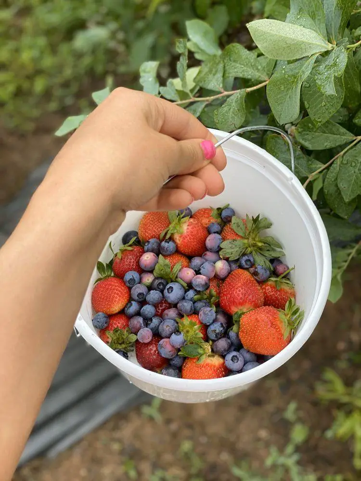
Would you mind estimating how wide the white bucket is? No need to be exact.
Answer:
21 centimeters
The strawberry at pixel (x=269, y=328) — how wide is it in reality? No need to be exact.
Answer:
4 centimeters
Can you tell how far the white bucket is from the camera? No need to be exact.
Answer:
60 centimeters
